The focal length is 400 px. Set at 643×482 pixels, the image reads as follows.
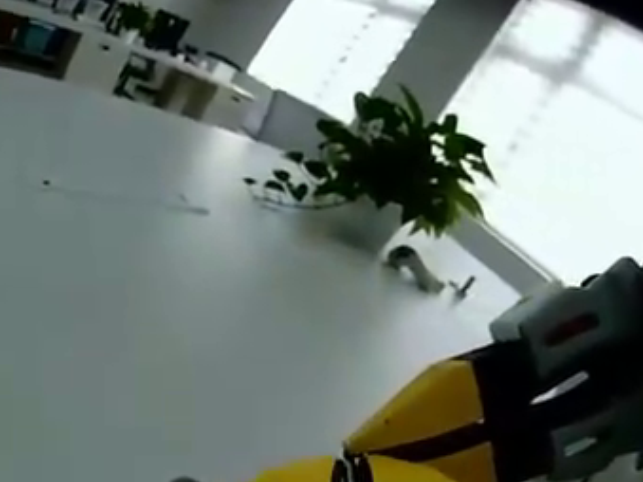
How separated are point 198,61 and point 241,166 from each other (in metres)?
3.029

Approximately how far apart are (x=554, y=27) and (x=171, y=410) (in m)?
3.075

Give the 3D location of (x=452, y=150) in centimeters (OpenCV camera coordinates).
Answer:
(28.0, -19.9, 82.3)

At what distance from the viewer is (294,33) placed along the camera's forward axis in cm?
379.6

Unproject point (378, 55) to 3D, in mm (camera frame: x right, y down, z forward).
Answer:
(459, -1583, 3140)

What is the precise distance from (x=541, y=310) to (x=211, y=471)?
219mm

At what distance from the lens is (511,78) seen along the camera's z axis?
236.9 cm

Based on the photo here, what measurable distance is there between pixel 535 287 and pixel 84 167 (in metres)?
2.313

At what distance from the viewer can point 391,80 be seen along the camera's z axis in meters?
2.879

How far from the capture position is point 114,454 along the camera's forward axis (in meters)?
0.193

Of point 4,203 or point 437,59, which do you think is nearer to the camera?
point 4,203

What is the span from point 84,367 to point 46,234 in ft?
0.556

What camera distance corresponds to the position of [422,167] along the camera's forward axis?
0.837 meters

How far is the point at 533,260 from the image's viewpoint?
2.178m

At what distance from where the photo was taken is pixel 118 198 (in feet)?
1.552

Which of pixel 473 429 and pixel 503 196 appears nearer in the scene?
pixel 473 429

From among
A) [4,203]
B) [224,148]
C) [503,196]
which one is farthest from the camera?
[503,196]

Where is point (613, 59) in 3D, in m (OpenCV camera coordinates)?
(1.876, -1.264, 1.931)

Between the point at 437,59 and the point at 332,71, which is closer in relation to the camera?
the point at 437,59

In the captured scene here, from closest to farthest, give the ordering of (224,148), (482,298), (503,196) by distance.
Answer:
(224,148), (482,298), (503,196)

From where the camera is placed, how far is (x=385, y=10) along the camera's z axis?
10.350ft

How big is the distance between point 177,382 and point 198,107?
3.210m

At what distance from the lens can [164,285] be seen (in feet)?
1.226
